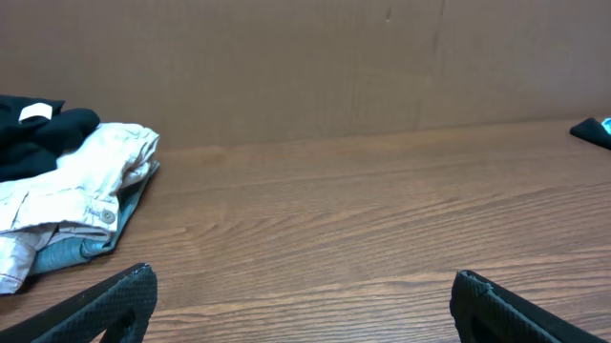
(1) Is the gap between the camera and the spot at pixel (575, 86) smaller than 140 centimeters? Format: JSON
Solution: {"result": true}
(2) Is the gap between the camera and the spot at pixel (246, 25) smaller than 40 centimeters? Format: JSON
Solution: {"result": false}
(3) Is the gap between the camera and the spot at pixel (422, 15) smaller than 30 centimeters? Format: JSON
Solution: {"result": false}
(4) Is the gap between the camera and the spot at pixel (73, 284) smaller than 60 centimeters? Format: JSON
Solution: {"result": true}
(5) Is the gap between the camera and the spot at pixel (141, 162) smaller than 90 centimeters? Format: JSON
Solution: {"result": true}
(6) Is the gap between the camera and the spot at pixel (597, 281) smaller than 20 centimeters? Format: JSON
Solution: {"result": false}
